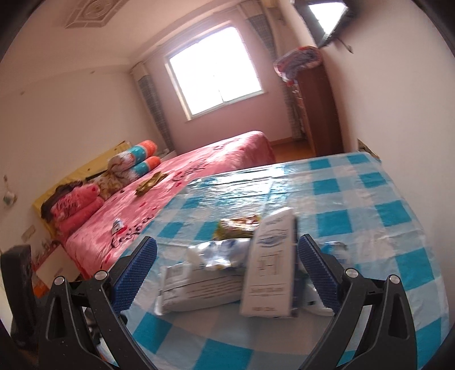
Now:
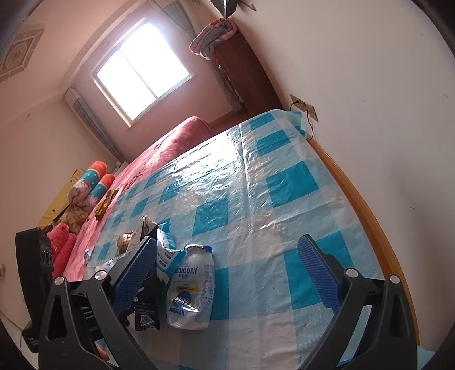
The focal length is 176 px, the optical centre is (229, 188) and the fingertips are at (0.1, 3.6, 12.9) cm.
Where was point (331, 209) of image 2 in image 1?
[418, 233]
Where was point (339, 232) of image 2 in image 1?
[423, 247]
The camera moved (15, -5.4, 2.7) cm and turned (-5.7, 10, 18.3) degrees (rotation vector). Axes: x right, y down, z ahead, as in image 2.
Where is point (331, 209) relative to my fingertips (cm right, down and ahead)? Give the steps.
In image 1: (418, 233)
Lens distortion: too large to triangulate
Estimated depth ~ 14.8 cm
Right of the camera ~ 9.8 cm
Down from the camera ~ 2.0 cm
Offset = (right, down, depth) - fingertips = (9.8, 2.0, 14.8) - (0.1, 3.6, 12.9) = (9.7, -1.6, 1.9) cm
Between the fingers? no
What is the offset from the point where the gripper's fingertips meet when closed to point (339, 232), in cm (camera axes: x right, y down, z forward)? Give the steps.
In image 1: (423, 247)
Lens distortion: too large to triangulate
Estimated depth ~ 12.8 cm
Right of the camera ~ 9.7 cm
Down from the camera ~ 3.8 cm
Offset = (right, down, depth) - fingertips = (9.7, 3.8, 12.8) - (0.1, 3.6, 12.9) = (9.6, 0.2, -0.1) cm
Between the fingers? no
